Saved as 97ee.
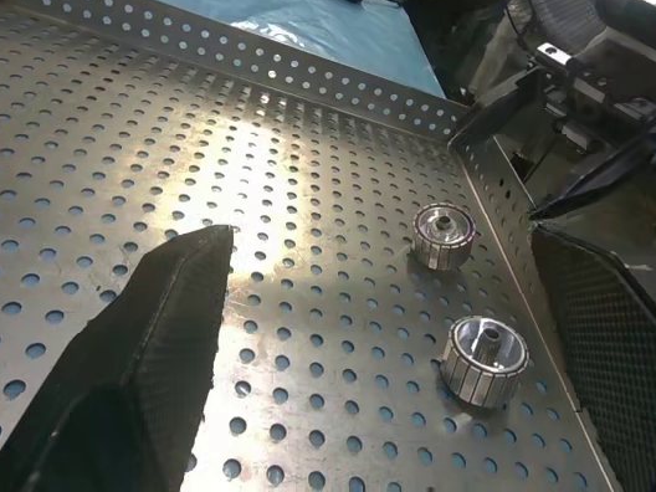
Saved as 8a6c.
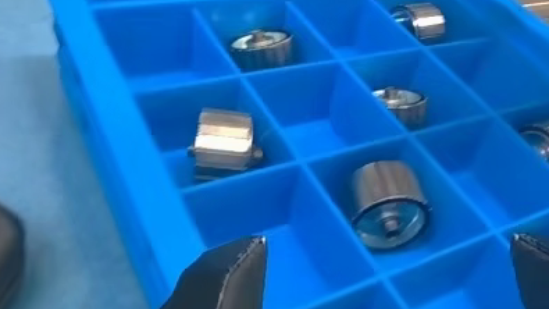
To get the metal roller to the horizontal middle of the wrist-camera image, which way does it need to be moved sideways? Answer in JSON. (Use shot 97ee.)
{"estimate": "left"}

